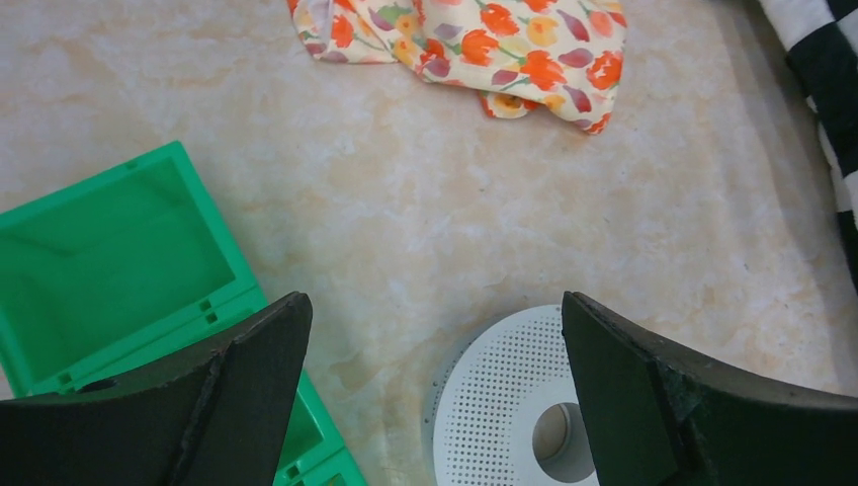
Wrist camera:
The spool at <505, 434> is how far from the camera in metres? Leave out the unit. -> 0.309
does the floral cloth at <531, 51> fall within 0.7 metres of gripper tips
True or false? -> true
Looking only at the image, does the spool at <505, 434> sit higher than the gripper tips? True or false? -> false
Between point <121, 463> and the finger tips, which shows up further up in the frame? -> the finger tips
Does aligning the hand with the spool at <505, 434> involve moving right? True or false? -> true
